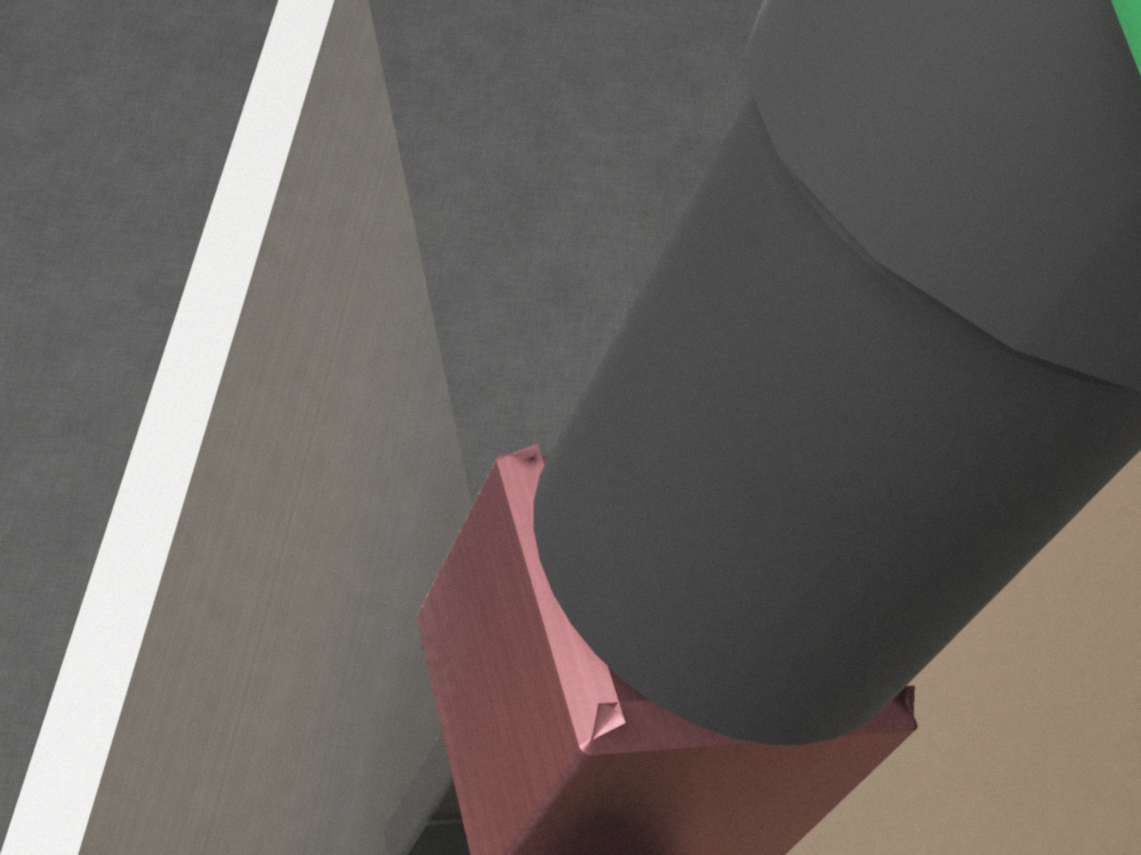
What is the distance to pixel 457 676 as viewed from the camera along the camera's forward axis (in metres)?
0.22

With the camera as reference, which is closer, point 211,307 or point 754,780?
point 754,780

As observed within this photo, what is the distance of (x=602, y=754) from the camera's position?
0.587 feet

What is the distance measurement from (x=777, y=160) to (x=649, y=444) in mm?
38

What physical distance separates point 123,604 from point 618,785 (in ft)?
0.83

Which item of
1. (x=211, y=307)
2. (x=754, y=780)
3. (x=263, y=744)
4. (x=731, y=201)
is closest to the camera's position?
(x=731, y=201)

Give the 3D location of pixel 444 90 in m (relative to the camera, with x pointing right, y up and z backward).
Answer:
(-0.165, 0.443, -1.869)

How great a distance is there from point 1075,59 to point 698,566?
0.07 metres

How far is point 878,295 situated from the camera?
0.436ft

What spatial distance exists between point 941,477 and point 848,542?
0.044ft

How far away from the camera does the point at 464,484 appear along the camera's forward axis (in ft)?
3.02

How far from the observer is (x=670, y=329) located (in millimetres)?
157

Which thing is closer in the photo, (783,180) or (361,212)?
(783,180)

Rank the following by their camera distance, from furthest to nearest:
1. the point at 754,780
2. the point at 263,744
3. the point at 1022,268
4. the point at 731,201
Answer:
the point at 263,744, the point at 754,780, the point at 731,201, the point at 1022,268

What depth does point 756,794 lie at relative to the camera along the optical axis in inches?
8.01

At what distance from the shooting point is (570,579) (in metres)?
0.18

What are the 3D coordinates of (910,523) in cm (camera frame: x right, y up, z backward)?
(3.5, -1.0, -14.8)

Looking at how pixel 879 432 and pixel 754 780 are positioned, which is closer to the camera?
pixel 879 432

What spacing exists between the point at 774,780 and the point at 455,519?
70.7 cm

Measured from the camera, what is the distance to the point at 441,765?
0.27 meters

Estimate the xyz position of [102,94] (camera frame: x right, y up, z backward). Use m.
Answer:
(-0.620, 0.441, -1.883)

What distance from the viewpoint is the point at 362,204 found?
1.930 ft
